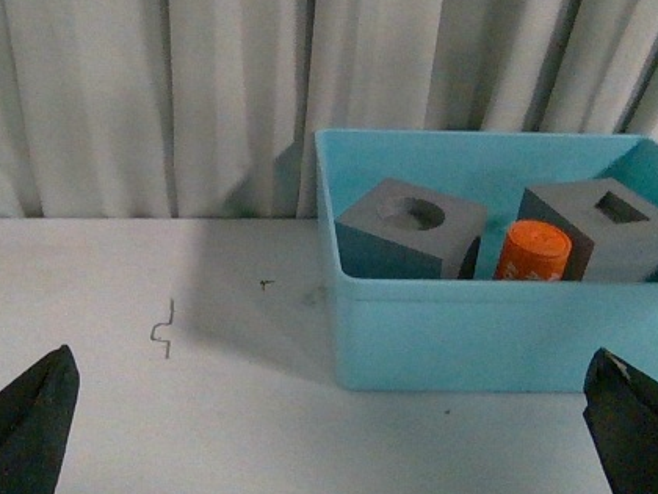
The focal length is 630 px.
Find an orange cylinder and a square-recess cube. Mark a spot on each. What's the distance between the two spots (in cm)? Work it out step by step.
Orange cylinder: pixel (538, 247), depth ~ 44.7 cm
Square-recess cube: pixel (409, 231), depth ~ 45.9 cm
Gap across the image ~ 9.0 cm
Depth gap = 45.9 - 44.7 = 1.2 cm
Total distance = sqrt(gap across the image**2 + depth gap**2) = sqrt(9.0**2 + 1.2**2) = 9.1 cm
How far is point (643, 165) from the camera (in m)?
0.575
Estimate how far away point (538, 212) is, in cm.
51.0
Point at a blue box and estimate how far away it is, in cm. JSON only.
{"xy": [483, 333], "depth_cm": 40.4}
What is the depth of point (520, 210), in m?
0.531
